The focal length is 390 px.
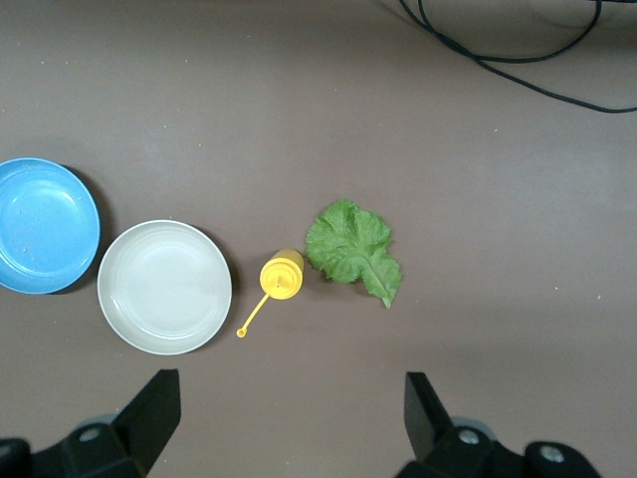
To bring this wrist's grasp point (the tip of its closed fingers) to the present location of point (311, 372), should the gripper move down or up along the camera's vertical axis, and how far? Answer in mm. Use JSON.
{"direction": "down", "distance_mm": 142}

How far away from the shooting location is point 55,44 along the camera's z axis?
1.839 ft

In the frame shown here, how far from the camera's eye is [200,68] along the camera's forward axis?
0.56 meters

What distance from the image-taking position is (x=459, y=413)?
58.7 cm

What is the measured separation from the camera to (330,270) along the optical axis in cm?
56.2

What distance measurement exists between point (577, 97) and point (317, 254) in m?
0.44

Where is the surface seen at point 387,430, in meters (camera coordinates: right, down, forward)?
(0.103, 0.293, 0.591)

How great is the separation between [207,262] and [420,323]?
0.33 meters

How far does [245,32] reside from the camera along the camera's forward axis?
55.3 centimetres

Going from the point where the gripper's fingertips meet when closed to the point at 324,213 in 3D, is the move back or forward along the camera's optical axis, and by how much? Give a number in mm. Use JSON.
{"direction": "forward", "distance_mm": 396}

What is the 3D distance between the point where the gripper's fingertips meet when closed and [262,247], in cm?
42.1

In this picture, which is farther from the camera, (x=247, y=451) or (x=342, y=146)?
(x=247, y=451)

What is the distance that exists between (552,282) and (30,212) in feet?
2.56

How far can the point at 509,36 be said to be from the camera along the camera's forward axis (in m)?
0.55

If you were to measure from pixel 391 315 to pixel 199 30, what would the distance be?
1.654ft

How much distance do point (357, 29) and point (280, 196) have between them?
0.27 meters

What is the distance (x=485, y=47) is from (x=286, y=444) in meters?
0.66

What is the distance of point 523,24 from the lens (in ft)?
1.78

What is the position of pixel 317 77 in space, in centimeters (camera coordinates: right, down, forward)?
(-0.6, -23.6, 55.6)

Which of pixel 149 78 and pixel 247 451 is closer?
pixel 149 78

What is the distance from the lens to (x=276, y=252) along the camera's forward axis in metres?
0.57

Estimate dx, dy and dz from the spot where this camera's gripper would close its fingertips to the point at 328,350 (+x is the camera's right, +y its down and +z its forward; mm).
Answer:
(23, 106, 420)

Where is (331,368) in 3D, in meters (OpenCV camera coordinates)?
(0.017, 0.195, 0.586)

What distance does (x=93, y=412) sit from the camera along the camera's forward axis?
1.964 ft
